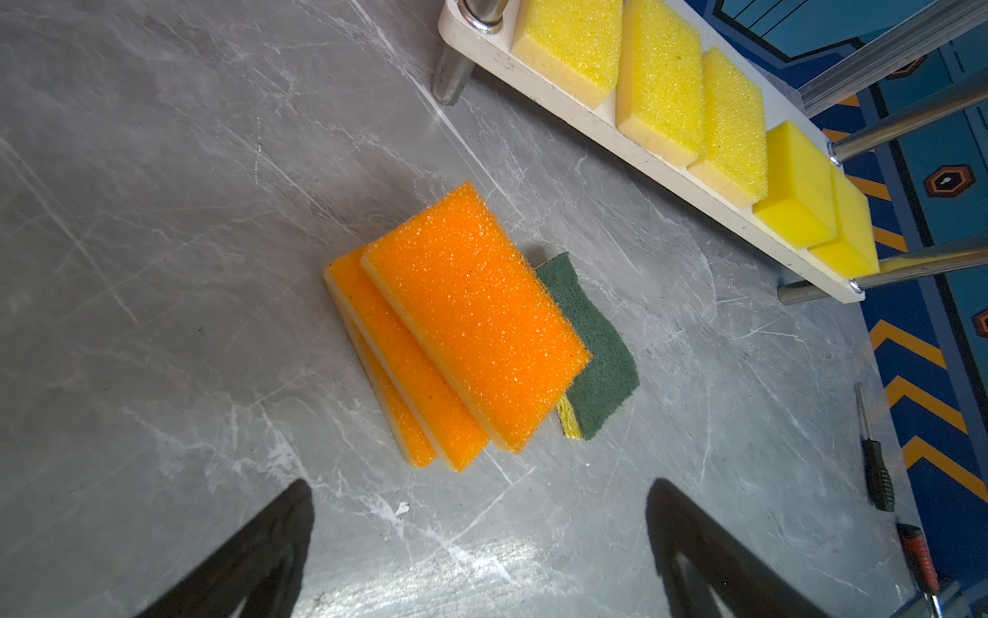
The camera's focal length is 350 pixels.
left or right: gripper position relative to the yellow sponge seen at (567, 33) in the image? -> left
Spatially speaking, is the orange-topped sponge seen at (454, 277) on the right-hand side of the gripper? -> No.
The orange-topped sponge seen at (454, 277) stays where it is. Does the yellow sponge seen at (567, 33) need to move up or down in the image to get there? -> down
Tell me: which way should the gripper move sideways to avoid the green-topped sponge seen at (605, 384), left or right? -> left
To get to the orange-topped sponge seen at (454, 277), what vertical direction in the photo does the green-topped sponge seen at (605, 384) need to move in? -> up
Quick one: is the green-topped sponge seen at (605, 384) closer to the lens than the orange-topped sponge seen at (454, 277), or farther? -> farther
